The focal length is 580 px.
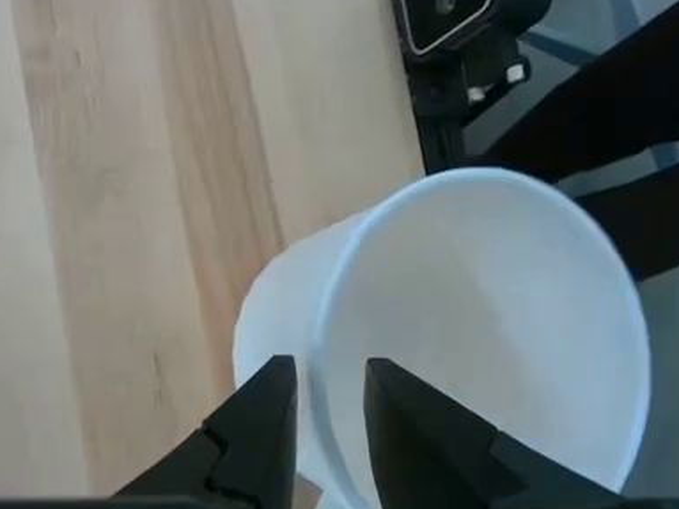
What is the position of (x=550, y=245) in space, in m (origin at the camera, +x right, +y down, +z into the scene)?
(0.052, -0.002, 0.148)

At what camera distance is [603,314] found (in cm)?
14.7

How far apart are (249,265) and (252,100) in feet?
0.205

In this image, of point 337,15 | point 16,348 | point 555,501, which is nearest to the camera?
point 555,501

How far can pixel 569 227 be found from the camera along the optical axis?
0.468 ft

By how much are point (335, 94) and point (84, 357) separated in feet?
0.449

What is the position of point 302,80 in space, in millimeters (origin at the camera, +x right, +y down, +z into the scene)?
(-15, -67, 226)

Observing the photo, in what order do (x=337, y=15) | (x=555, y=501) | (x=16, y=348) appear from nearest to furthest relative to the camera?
(x=555, y=501), (x=16, y=348), (x=337, y=15)

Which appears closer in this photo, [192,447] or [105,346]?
[192,447]

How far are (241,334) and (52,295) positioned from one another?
6.3 cm

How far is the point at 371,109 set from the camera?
0.779 ft

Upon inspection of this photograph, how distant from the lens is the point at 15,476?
0.538 feet

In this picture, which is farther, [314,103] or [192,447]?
[314,103]

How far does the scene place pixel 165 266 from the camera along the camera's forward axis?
19.3 cm

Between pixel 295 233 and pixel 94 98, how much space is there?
0.278 feet

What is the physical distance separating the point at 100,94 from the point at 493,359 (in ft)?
0.503

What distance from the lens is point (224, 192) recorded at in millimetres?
206

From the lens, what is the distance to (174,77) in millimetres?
204

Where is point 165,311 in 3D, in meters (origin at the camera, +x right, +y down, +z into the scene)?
(-0.060, 0.019, 0.191)

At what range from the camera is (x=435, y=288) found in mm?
171

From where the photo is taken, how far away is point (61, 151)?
0.183 metres

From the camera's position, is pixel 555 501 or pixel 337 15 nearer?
pixel 555 501

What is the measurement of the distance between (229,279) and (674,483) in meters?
1.592
